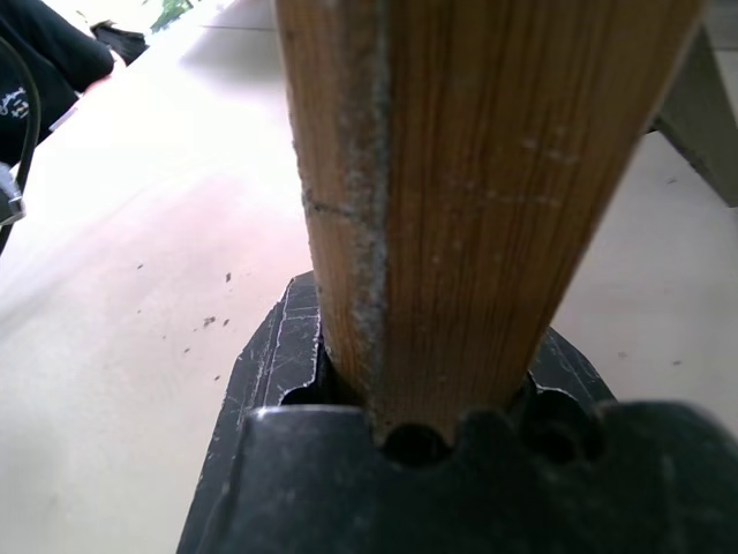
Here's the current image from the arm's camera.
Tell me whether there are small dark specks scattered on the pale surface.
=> Yes, there are.
Does the surface at x=518, y=483 appear deeper in the image than the surface at x=263, y=338? Answer in JSON.
=> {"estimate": false}
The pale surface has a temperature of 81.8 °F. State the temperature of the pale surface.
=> The pale surface is at 81.8 °F.
The surface at x=331, y=226 and the surface at x=134, y=435: which of them is farther from the lens? Answer in JSON.
=> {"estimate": "surface at x=134, y=435"}
What's nearer the camera in this picture, the surface at x=251, y=244 or the wood rail at x=462, y=196? Answer in JSON.
=> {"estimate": "wood rail at x=462, y=196"}
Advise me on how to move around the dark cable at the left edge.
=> Avoid snagging or pulling it.
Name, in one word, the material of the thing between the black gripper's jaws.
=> Wood
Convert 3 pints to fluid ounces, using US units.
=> Three US pints equal 48 US fluid ounces.
